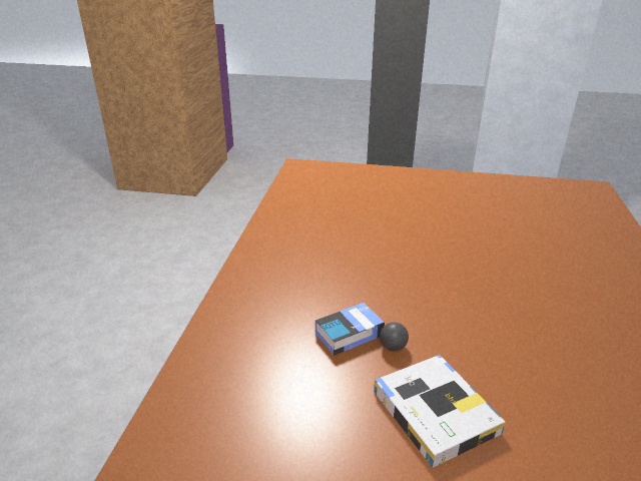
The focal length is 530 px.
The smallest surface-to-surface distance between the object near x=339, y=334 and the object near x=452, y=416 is 8.1 centimetres.
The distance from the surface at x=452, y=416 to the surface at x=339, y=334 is 18.9 centimetres.
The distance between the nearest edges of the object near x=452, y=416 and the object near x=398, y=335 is 3.9 centimetres.
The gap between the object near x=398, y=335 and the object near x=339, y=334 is 0.6 centimetres.
